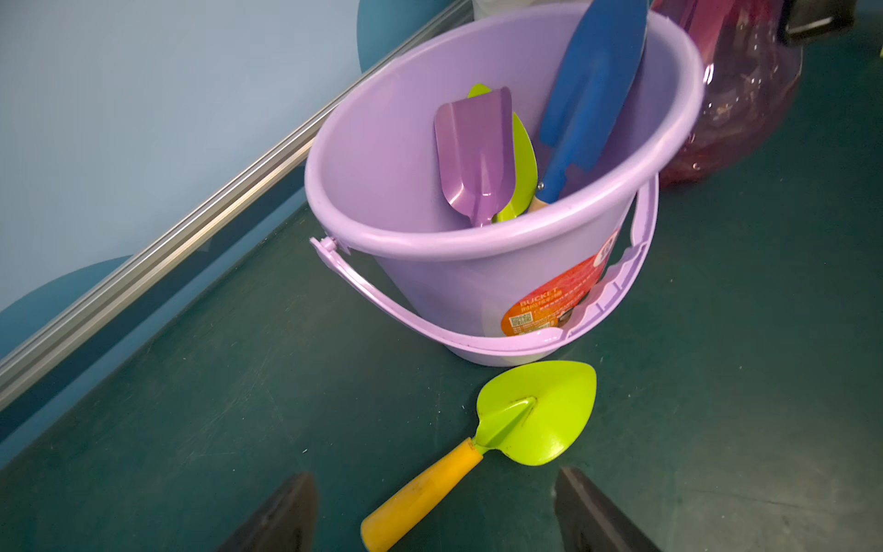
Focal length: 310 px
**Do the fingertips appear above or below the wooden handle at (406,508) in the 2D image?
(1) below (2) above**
(2) above

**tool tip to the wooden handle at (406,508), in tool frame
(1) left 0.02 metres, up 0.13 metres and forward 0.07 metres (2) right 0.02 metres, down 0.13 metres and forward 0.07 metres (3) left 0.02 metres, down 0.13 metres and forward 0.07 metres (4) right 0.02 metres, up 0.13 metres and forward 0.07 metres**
(3) left 0.02 metres, down 0.13 metres and forward 0.07 metres

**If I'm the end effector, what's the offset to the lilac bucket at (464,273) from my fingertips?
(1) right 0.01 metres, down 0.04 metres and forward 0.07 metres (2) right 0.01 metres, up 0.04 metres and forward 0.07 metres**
(2) right 0.01 metres, up 0.04 metres and forward 0.07 metres

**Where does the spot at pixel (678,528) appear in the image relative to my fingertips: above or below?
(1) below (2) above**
(1) below

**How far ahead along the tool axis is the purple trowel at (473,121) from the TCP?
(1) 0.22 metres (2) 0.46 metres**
(1) 0.22 metres

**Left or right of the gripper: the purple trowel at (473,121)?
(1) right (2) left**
(1) right

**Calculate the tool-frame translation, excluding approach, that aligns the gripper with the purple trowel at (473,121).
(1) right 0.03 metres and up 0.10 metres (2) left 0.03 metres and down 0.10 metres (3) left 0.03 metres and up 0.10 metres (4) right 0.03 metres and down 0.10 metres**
(1) right 0.03 metres and up 0.10 metres

